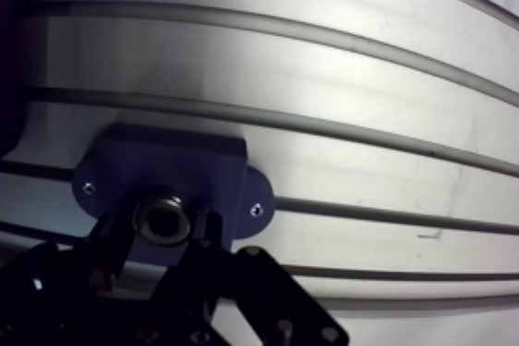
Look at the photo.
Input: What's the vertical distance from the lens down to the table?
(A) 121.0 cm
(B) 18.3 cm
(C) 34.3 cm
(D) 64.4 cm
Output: (B) 18.3 cm
